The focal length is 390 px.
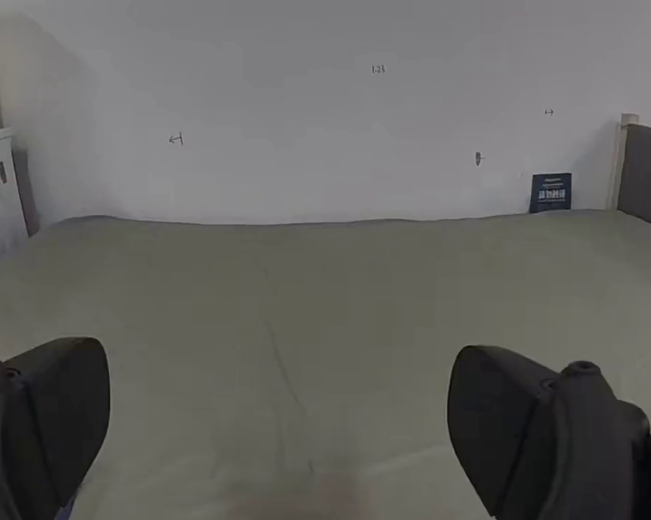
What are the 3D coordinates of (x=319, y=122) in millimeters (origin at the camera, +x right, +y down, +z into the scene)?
(-15, -414, 1135)

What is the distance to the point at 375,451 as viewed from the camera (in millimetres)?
474

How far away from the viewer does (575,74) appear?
1.089 m

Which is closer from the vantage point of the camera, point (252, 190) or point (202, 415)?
point (202, 415)

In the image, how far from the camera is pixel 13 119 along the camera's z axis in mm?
1075

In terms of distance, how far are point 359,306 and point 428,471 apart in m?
0.382

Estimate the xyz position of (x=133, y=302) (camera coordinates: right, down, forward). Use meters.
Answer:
(-0.389, 0.101, 0.750)

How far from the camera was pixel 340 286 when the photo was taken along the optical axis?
851 mm

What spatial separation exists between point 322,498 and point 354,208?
0.954 metres

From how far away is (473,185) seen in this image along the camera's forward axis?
4.081ft

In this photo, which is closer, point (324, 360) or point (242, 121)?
point (324, 360)

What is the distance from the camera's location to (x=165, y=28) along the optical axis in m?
0.988

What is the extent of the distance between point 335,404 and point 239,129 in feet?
2.914

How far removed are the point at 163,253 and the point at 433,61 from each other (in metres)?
0.967

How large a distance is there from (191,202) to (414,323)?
0.844 meters

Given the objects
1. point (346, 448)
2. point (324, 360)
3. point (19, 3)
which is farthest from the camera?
point (19, 3)

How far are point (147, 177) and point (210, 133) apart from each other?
0.271m

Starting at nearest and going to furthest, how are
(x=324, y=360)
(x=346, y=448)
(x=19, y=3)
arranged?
(x=346, y=448) → (x=324, y=360) → (x=19, y=3)

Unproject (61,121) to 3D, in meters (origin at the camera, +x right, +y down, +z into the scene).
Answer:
(-0.918, -0.446, 1.095)

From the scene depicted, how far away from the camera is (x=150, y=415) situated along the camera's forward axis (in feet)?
1.641

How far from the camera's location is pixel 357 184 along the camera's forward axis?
1.222 m

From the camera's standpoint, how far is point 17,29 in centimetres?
92.9

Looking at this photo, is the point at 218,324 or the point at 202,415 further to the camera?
the point at 218,324
